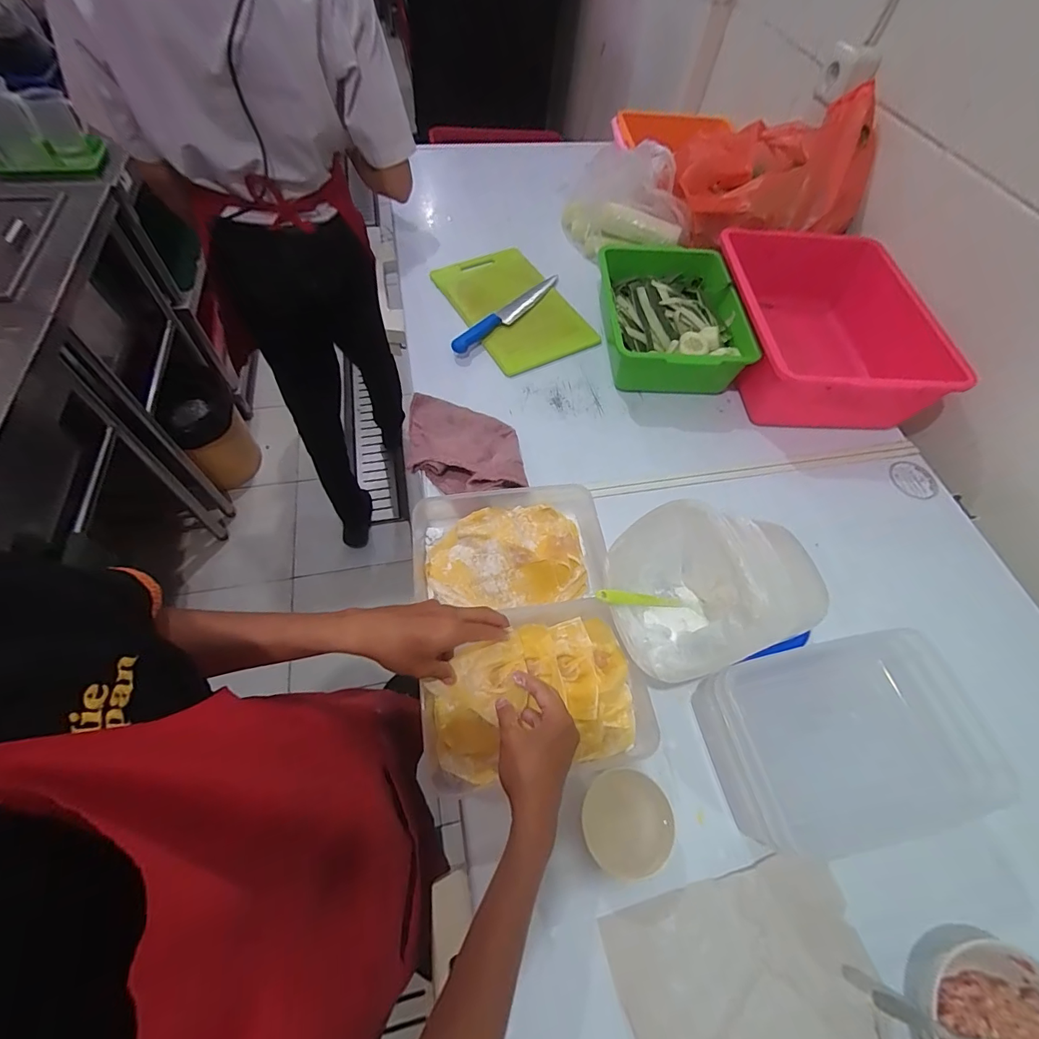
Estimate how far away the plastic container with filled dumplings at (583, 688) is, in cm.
50.3
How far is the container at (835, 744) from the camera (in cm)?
47.7
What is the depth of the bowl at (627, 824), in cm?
45.6
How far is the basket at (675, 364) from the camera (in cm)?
80.1
